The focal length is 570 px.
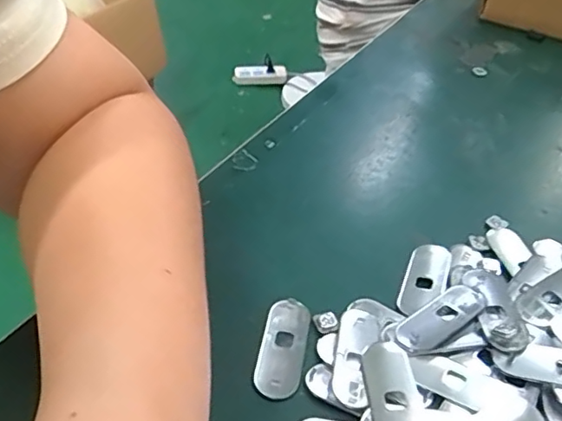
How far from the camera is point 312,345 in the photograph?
0.25 m

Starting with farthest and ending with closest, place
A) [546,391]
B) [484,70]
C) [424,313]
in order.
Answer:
[484,70], [424,313], [546,391]

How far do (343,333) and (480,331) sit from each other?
2.37 inches

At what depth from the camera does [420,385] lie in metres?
0.23

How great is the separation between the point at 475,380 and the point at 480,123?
210mm

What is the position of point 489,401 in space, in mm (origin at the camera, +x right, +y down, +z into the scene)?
(82, 75, 226)

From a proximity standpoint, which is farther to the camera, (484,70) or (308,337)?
(484,70)

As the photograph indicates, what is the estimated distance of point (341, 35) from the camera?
0.91 metres

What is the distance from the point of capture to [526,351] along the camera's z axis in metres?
0.24

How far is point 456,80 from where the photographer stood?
1.435 ft

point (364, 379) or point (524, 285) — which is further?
point (524, 285)

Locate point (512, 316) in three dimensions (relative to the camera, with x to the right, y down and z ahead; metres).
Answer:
(0.104, 0.048, 0.257)

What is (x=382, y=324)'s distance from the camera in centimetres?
25.5

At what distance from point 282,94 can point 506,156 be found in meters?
1.33

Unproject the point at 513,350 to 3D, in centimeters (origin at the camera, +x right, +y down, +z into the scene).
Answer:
(9.8, 5.9, 24.2)

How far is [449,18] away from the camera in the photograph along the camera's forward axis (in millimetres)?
536

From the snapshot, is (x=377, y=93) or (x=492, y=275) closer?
(x=492, y=275)

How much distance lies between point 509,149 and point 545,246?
0.284ft

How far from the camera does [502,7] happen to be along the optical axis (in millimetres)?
492

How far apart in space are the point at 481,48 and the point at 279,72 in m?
1.23

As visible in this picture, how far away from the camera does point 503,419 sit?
0.717 ft

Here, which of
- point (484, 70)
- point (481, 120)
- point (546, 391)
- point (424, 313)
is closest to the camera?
point (546, 391)

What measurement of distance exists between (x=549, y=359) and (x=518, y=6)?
348 mm
